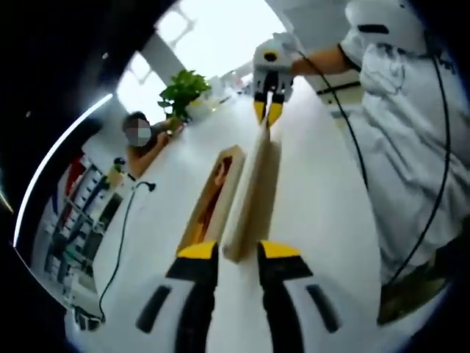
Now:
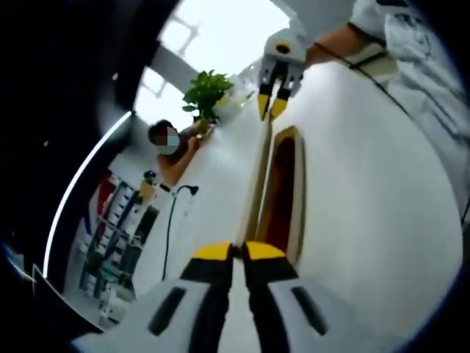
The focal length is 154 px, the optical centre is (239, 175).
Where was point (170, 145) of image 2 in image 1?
[140, 137]
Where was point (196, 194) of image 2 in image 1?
[153, 191]
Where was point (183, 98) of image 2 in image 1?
[160, 94]
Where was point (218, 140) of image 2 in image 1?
[186, 140]
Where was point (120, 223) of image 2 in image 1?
[86, 208]
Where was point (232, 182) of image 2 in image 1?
[181, 188]
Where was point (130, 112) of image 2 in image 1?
[111, 94]
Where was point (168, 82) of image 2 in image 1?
[153, 71]
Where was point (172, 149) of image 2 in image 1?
[143, 141]
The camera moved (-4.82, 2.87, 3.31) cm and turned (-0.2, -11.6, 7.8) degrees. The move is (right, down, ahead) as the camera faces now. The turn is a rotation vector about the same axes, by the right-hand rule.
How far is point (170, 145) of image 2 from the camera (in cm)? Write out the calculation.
In image 1: (140, 137)
Lens distortion: too large to triangulate
Estimated depth ≈ 104.0 cm
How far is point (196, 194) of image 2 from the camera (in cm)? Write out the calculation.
In image 1: (153, 191)
Lens distortion: too large to triangulate
Estimated depth ≈ 51.6 cm
